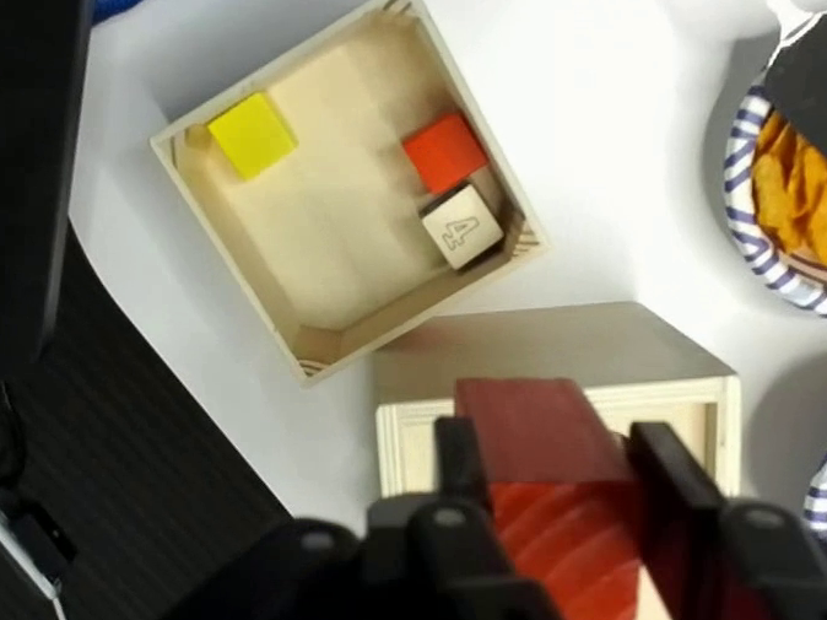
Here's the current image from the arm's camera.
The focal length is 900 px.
Prompt: If the red-orange cube located at (446, 154) and the yellow block located at (249, 131) swapped places, would the red-orange cube located at (446, 154) end up farther left in the picture?
Response: yes

Prompt: Imagine looking back at the camera from the far side of the scene. Would the yellow block located at (249, 131) be on your right or left compared to the white block located at (461, 224)?
Response: right

